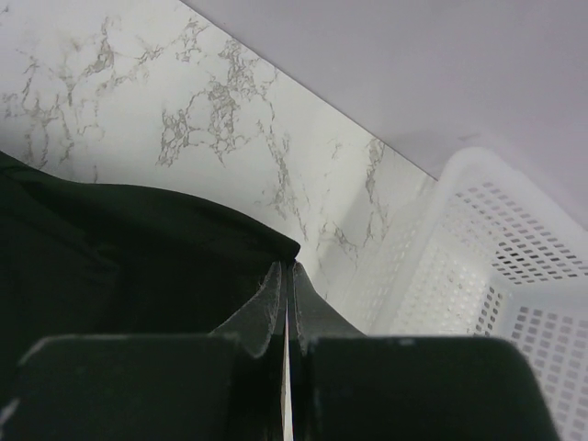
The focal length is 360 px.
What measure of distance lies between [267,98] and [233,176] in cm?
8.3

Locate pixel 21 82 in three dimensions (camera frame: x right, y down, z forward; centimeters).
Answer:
(-20.3, -10.5, 26.7)

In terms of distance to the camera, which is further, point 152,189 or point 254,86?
point 254,86

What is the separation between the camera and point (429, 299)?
37.8cm

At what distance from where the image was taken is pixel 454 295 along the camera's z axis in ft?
1.283

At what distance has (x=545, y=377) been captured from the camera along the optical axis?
0.364m

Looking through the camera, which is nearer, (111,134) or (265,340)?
(265,340)

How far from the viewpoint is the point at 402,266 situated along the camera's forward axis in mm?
249

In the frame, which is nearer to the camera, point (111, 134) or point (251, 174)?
point (111, 134)

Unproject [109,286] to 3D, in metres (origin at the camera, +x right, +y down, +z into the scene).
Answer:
(-0.143, 0.051, 0.280)

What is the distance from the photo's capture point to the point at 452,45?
0.240 metres

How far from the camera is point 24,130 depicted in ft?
0.869

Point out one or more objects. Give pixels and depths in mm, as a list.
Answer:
- black cloth (129, 248): 287 mm

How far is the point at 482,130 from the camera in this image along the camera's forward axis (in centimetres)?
29.9

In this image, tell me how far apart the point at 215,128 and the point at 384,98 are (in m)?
0.152

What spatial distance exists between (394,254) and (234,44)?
0.238m

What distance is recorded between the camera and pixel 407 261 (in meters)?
0.250

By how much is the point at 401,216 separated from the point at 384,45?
15.6cm
